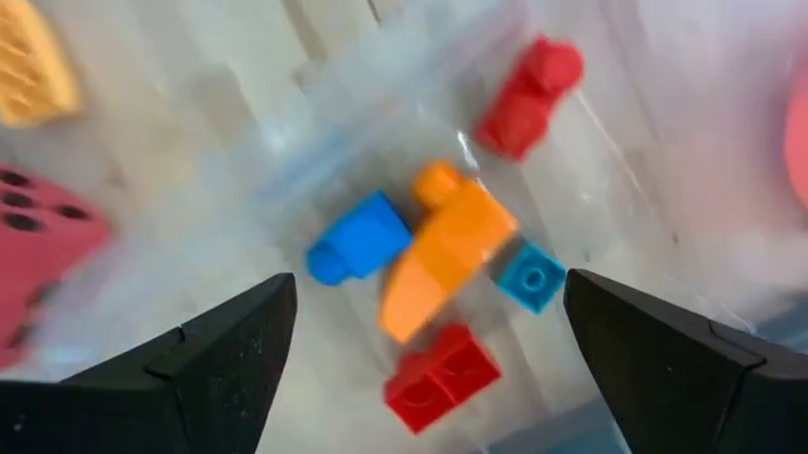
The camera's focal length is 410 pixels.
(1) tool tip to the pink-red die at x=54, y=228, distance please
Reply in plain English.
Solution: The distance separating the pink-red die at x=54, y=228 from the fingertips is 21.9cm.
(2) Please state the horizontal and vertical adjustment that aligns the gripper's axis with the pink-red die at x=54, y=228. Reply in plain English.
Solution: The sideways and vertical offset from the gripper's axis to the pink-red die at x=54, y=228 is 19.2cm to the left and 2.1cm down.
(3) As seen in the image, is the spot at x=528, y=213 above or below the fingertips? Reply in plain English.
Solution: In the image, the spot at x=528, y=213 is above the fingertips.
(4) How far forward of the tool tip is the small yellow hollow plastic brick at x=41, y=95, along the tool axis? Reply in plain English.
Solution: The along-axis distance from the fingertips to the small yellow hollow plastic brick at x=41, y=95 works out to 12.6cm.
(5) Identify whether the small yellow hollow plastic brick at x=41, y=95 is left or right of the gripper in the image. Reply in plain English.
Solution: The lateral correction needed for the small yellow hollow plastic brick at x=41, y=95 is to the left.
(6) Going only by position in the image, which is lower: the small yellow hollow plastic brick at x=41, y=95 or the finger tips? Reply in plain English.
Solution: In the image, the finger tips appear lower than the small yellow hollow plastic brick at x=41, y=95.
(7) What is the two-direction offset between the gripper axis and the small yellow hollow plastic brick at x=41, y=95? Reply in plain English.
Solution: In the tool frame, pointing the fingers straight at the small yellow hollow plastic brick at x=41, y=95 calls for a shift of 19.9cm to the left and 4.4cm up.
